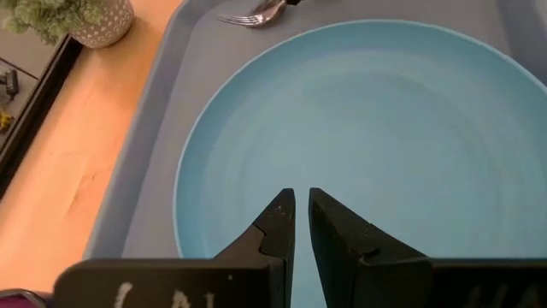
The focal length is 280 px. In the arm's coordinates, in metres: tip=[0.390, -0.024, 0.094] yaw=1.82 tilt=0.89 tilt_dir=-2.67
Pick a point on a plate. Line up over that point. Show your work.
Plate: at (375, 146)
Going straight down, the gripper lands at: (326, 249)
Gap right in the image ≈ 0.043 m
Gap up in the image ≈ 0.072 m
Image right, in the arm's axes = (cos(yaw), sin(yaw)) = (cos(1.82), sin(1.82)) = (-0.247, 0.969)
Image up, in the arm's axes = (-sin(yaw), cos(yaw)) = (-0.969, -0.247)
Move = gap right · image right + gap up · image up = 0.043 · (-0.247, 0.969) + 0.072 · (-0.969, -0.247) = (-0.080, 0.024) m
New position = tip + move = (0.390, -0.024) + (-0.080, 0.024) = (0.310, 0.000) m
Length of the move = √((-0.080)² + 0.024²) = 0.084 m
Lined up before the move (within 0.02 m)? 0.084 ≥ 0.02, so no
